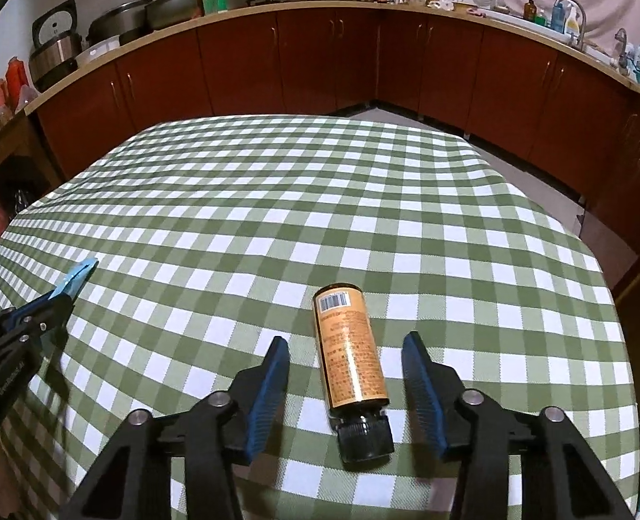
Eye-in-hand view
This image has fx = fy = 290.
I'm trying to figure out if point (459, 299) or point (151, 234) is closer to the camera. Which? Format: JSON
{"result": "point (459, 299)"}
Which sits closer to the camera, point (156, 68) or the bottle at pixel (350, 356), in this frame? Format: JSON
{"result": "bottle at pixel (350, 356)"}
State how much farther from the camera point (349, 179) is than point (212, 302). Give it in metres. Format: JSON
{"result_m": 0.080}
Camera distance of point (494, 290) (metres)? Format: JSON
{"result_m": 0.131}
Distance between the bottle at pixel (350, 356) and point (587, 322) please
Give it in metres. Format: JSON
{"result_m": 0.141}
How far off is point (587, 322) from whoever took this picture (metres)? Format: JSON
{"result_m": 0.110}
